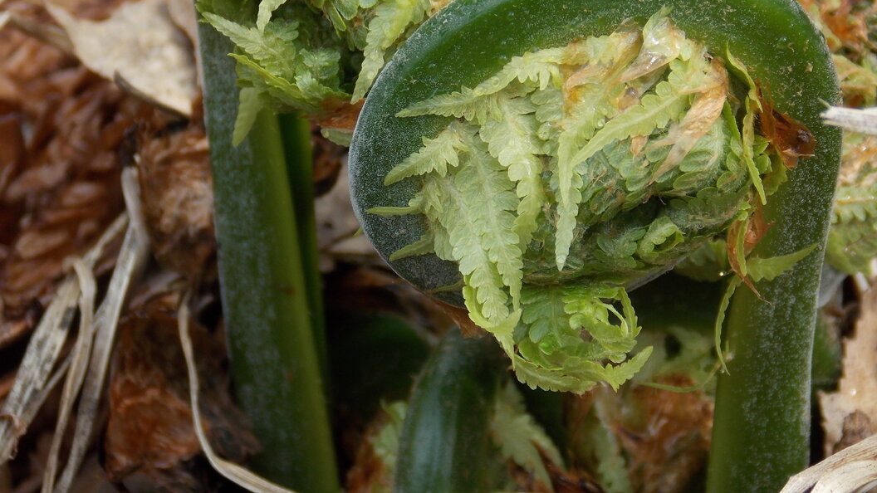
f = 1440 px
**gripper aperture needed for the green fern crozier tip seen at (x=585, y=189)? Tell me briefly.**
Probably around 2.3cm.

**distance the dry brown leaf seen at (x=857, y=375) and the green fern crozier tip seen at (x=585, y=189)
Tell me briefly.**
Approximately 4.4cm.

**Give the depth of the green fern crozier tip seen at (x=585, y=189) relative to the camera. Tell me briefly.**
That's 9.2cm.

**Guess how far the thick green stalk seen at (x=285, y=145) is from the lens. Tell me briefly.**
It's 11.8cm away.

